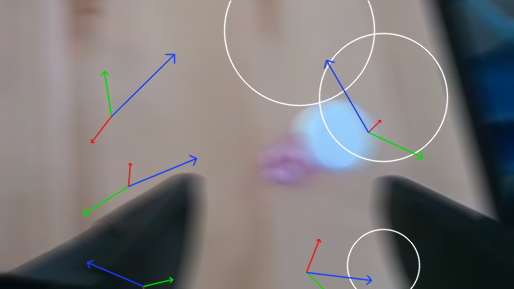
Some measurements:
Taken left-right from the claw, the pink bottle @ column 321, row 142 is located 1.2 cm right.
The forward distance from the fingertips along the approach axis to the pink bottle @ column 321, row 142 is 4.2 cm.
